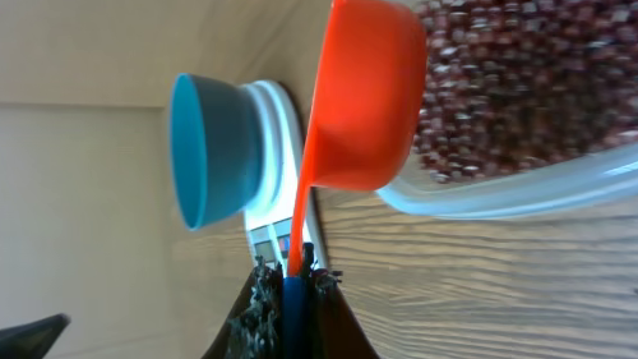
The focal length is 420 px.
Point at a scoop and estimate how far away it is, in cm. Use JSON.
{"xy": [368, 92], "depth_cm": 11.3}
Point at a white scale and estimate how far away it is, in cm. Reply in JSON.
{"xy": [269, 208], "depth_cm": 44.3}
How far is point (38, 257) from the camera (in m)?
1.013
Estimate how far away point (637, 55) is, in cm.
14.1
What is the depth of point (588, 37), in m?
0.155
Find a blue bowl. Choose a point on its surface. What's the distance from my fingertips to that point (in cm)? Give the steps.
Where the fingertips would meet: at (303, 289), depth ≈ 9.5 cm
Blue bowl: at (215, 134), depth ≈ 37.5 cm
Forward = object depth − fingertip depth = 37.5 − 9.5 = 28.0 cm
Right of the fingertips ≈ -8.0 cm
Down from the fingertips ≈ -3.7 cm
Straight-line distance = √(forward² + right² + down²) = √(28.0² + (-8.0)² + (-3.7)²) = 29.4 cm
